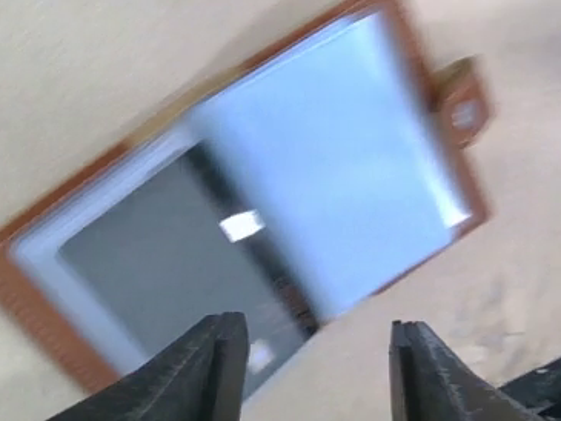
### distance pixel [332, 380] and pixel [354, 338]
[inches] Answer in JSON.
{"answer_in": 0.8}

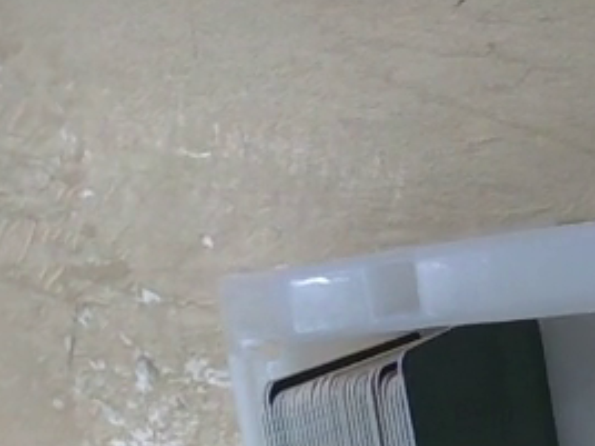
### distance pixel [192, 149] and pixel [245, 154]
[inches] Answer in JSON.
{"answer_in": 0.6}

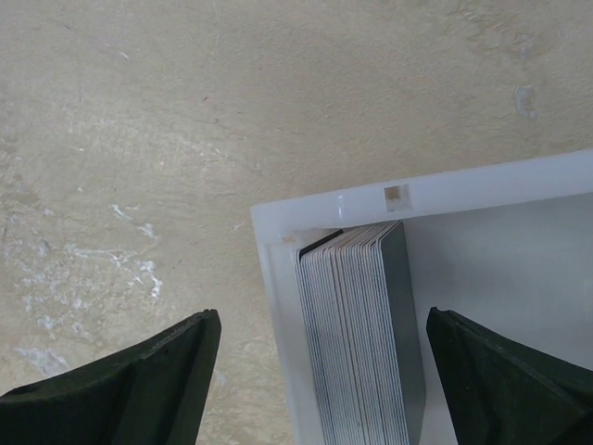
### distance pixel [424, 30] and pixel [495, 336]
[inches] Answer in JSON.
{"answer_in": 5.3}

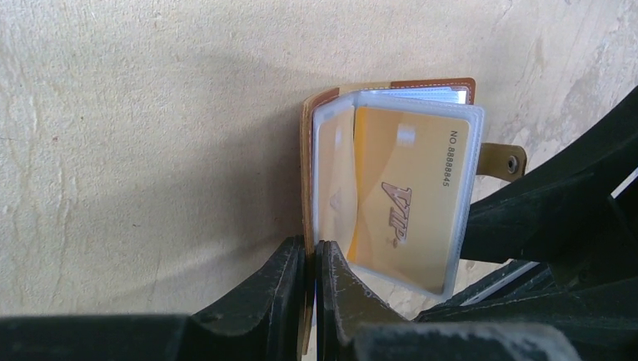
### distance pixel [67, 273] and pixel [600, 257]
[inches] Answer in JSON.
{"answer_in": 8.7}

